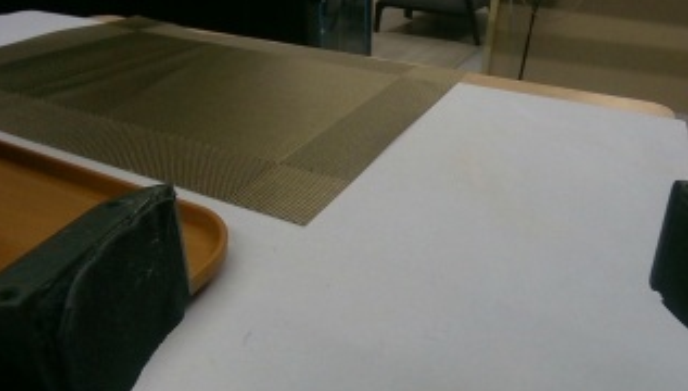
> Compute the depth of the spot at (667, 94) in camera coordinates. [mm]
1277 millimeters.
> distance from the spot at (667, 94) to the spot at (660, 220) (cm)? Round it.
132 centimeters.
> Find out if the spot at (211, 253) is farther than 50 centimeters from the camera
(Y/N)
N.
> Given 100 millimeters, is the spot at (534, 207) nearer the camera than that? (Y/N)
N.
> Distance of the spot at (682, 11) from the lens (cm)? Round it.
118 centimeters.
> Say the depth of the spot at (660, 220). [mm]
241 millimeters.
